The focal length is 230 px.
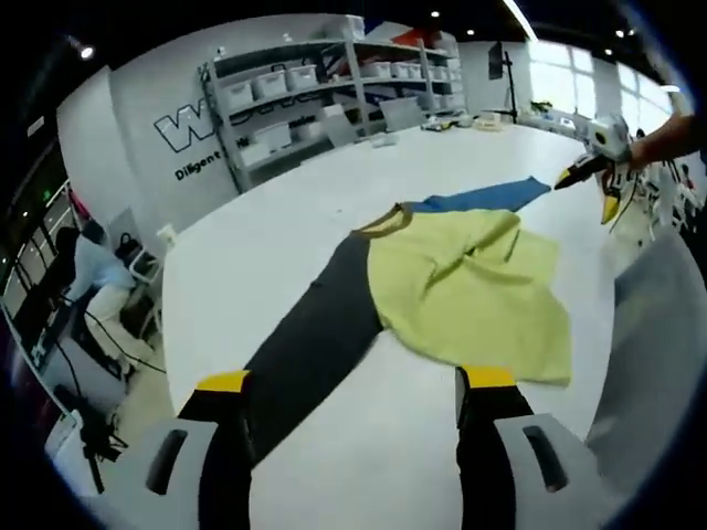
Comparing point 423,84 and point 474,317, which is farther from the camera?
point 423,84

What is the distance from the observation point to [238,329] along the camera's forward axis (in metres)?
0.318

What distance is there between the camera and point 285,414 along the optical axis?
20.9 centimetres

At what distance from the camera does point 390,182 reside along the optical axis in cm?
63.1

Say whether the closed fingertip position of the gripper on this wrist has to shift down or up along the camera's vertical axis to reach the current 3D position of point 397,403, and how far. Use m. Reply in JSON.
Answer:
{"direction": "down", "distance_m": 0.089}

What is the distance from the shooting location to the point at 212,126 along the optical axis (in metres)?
1.797

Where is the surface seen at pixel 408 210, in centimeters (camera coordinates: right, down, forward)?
(10.3, -11.2, 46.9)

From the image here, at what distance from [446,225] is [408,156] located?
1.768 feet

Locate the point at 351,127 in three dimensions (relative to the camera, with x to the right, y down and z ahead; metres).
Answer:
(-0.070, -1.457, 2.201)

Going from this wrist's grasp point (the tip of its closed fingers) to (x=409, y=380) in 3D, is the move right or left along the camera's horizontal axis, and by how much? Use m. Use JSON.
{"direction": "right", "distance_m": 0.056}

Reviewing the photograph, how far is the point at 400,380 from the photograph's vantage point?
223 mm

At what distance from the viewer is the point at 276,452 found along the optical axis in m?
0.174

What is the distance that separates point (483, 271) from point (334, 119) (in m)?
2.389

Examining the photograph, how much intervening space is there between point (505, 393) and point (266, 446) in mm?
235

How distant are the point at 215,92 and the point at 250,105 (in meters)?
0.352

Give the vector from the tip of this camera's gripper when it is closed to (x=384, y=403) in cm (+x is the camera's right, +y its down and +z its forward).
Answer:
(2.9, 9.0, 8.2)

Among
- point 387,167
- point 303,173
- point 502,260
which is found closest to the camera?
point 502,260

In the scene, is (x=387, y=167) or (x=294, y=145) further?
(x=294, y=145)

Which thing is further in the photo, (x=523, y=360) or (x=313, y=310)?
(x=313, y=310)

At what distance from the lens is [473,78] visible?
131.26 inches

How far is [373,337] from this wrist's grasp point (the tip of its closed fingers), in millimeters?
154

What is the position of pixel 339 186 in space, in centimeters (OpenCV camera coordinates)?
(-5.7, -23.8, 68.5)

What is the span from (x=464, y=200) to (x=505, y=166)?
0.349 metres

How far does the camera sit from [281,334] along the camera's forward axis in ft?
0.978

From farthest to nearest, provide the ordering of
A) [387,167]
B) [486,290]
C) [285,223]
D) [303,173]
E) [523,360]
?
[303,173] → [387,167] → [285,223] → [486,290] → [523,360]

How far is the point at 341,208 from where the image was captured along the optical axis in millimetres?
558

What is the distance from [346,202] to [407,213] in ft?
0.598
